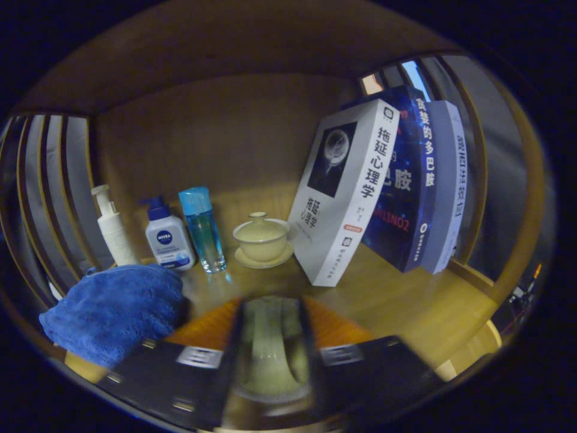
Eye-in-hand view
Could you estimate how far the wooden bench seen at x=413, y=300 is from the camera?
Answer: ~6.5 inches
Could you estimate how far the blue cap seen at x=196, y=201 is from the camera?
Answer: ~8.6 inches
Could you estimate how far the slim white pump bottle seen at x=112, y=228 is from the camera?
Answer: ~8.1 inches
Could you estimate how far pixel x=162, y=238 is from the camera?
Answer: ~9.2 inches
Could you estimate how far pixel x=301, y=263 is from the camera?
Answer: ~9.7 inches
